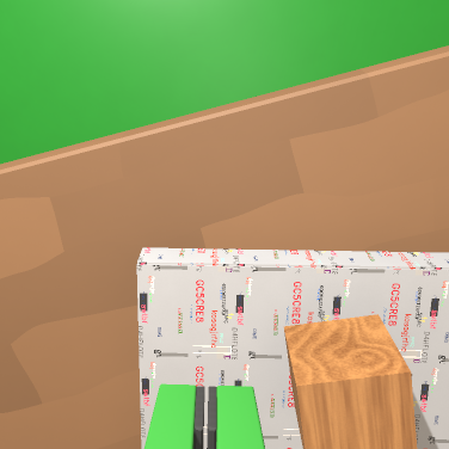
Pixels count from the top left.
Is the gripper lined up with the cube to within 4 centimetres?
No.
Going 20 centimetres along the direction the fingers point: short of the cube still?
No.
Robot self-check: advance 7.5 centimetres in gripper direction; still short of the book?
Yes.
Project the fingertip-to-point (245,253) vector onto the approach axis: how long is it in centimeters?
14.8
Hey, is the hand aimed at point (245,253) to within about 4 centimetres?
Yes.
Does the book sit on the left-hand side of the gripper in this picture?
No.
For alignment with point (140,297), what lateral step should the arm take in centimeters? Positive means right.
-3.7
